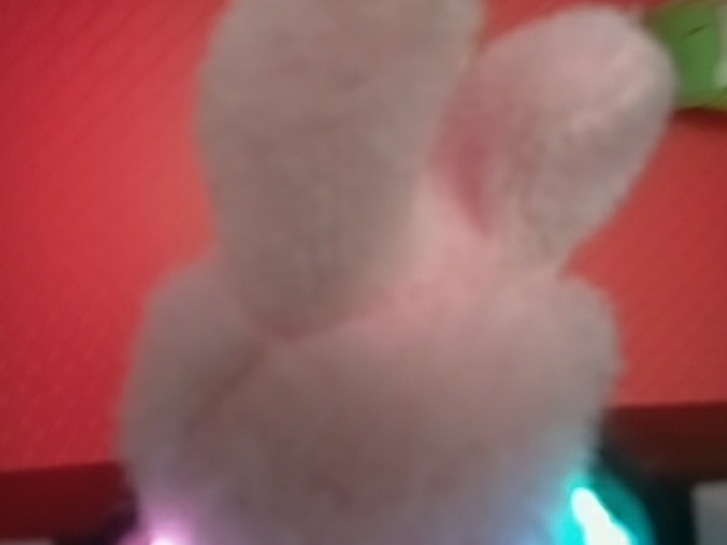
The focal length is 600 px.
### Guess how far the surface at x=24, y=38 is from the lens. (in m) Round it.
Maybe 0.18 m.

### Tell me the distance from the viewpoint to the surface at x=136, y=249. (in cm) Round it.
It's about 19 cm away.

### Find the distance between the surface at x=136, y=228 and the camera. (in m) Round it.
Somewhere near 0.19 m.

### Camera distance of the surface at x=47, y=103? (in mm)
Roughly 180 mm.

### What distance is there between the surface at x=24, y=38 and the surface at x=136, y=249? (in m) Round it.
Roughly 0.07 m in a straight line.

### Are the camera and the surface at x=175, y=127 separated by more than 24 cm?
No

